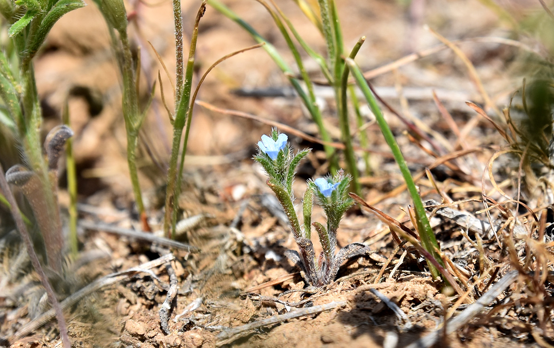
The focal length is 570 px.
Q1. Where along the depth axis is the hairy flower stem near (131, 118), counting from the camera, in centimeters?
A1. It's about 9.3 centimeters away.

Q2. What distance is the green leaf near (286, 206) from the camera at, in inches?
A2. Roughly 3.2 inches.

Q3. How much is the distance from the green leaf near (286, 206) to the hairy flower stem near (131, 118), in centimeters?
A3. About 3.1 centimeters.

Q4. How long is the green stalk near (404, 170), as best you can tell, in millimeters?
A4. Looks like 33 millimeters.

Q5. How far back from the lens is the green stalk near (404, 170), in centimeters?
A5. Estimated at 8.0 centimeters.

